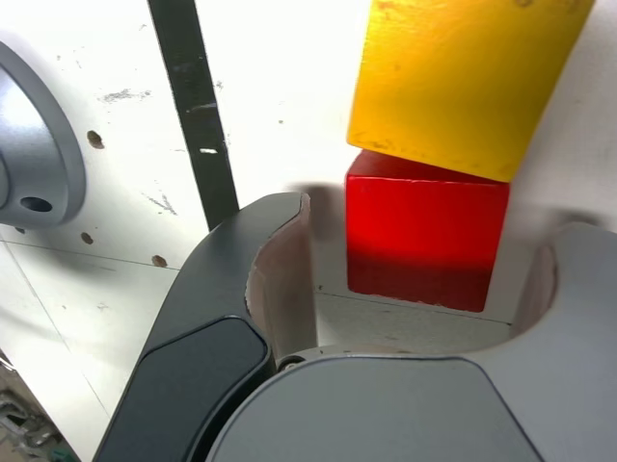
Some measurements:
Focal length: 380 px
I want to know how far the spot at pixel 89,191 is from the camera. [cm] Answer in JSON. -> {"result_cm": 19.8}
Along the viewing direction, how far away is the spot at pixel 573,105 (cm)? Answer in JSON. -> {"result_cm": 10.8}
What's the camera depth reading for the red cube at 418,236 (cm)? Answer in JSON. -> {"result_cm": 10.1}
